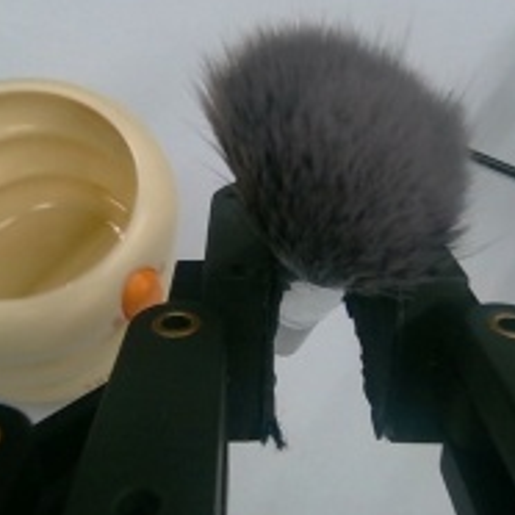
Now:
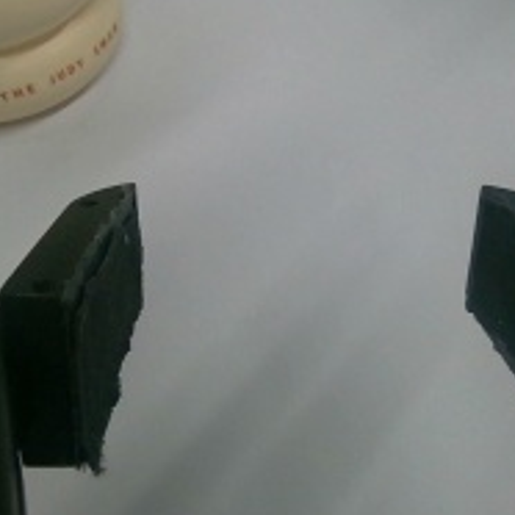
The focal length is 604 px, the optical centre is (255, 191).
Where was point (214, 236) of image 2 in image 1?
[264, 483]
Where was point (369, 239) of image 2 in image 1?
[383, 472]
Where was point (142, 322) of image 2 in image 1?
out of view
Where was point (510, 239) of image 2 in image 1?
on the gripper
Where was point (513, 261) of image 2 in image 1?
on the gripper
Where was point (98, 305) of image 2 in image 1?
on the gripper
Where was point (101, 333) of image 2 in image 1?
on the gripper
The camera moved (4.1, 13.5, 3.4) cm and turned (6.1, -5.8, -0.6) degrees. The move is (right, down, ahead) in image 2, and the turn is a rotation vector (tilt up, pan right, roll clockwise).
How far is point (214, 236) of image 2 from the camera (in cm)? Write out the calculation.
Same point in image 1: (264, 483)
Lens distortion: small
Without the rotation = (264, 483) rotated by (-6.1, 5.8, 0.6) degrees = (324, 570)
Disparity in y = 570 - 236 = 334 px
Pixels from centre = 570 - 191 = 379 px
Depth = (focal length * move down - pixels from centre * move ahead) / disparity = (604 * 13.5 - 379 * 3.4) / 334 = (8154 - 1288.6) / 334 = 6865.4 / 334 = 20.6 cm
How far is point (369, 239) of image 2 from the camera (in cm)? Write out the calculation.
Same point in image 1: (383, 472)
Lens distortion: small
Without the rotation = (383, 472) rotated by (-6.1, 5.8, 0.6) degrees = (455, 566)
Disparity in y = 566 - 239 = 327 px
Pixels from centre = 566 - 191 = 375 px
Depth = (focal length * move down - pixels from centre * move ahead) / disparity = (604 * 13.5 - 375 * 3.4) / 327 = (8154 - 1275) / 327 = 6879 / 327 = 21.0 cm
